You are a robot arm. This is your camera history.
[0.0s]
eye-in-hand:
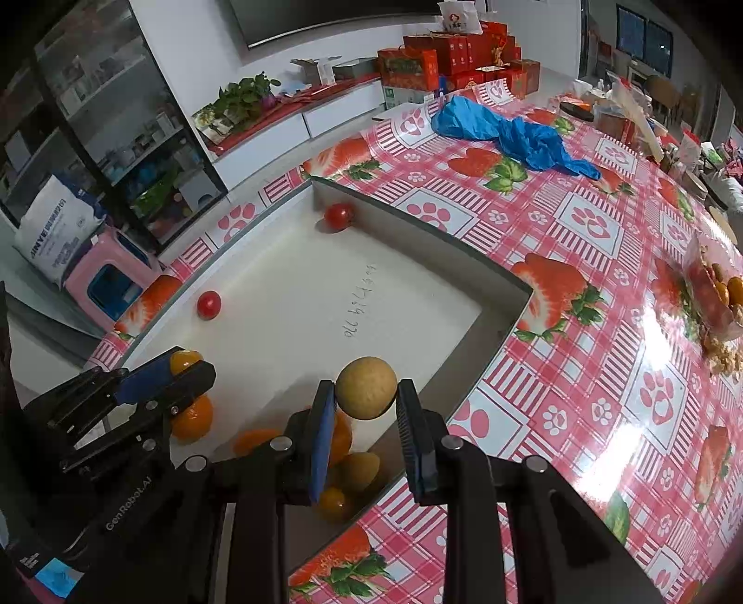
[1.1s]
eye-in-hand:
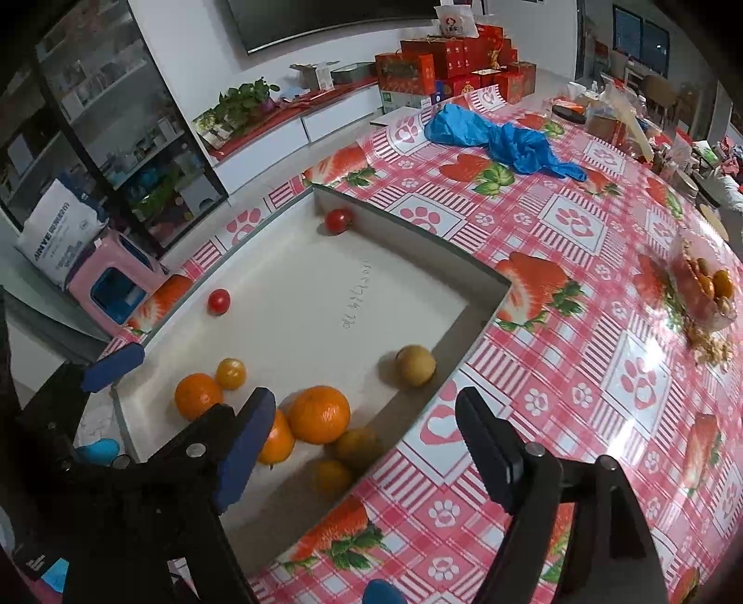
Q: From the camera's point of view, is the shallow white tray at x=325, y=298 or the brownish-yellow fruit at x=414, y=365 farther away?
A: The shallow white tray
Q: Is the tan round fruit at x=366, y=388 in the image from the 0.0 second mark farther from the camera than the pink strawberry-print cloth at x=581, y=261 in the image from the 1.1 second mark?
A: No
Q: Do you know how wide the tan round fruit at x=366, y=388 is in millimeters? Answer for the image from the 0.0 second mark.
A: ~26 millimetres
